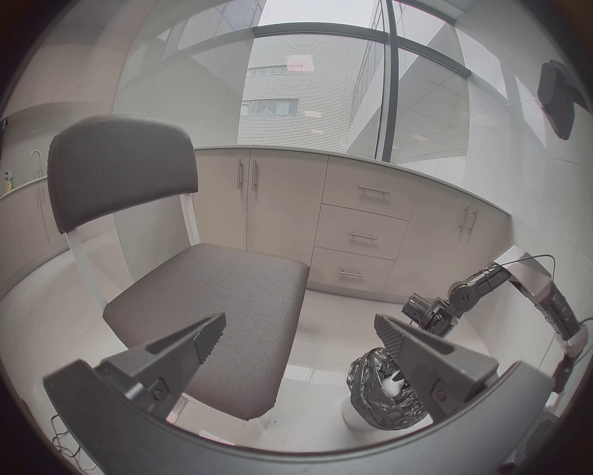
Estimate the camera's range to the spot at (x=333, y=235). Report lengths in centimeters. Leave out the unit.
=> 77.5
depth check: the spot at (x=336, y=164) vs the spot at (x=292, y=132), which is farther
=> spot at (x=292, y=132)
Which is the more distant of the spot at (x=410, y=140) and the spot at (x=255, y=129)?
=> spot at (x=255, y=129)
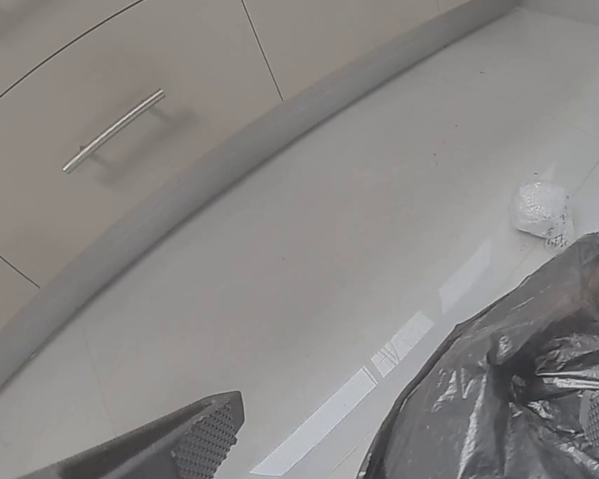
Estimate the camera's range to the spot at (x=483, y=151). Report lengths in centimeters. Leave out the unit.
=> 49.5
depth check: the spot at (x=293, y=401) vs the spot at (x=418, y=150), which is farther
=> spot at (x=418, y=150)
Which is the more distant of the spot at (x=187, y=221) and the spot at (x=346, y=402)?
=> spot at (x=187, y=221)
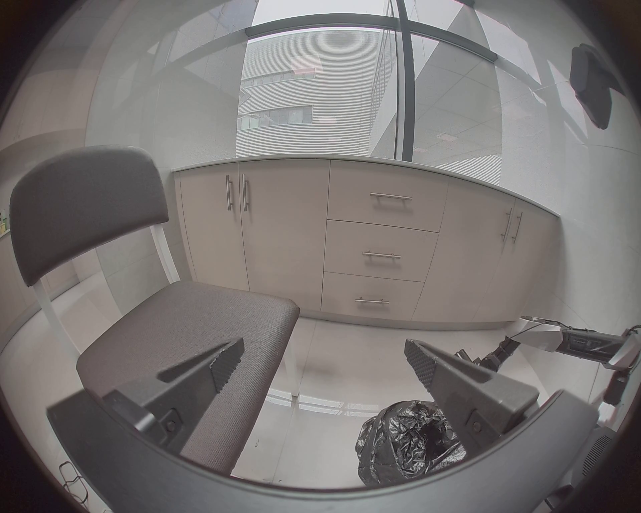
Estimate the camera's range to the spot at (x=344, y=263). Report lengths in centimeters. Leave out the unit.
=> 70.4
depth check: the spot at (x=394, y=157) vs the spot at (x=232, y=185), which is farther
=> spot at (x=394, y=157)
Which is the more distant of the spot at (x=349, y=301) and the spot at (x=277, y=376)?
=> spot at (x=349, y=301)
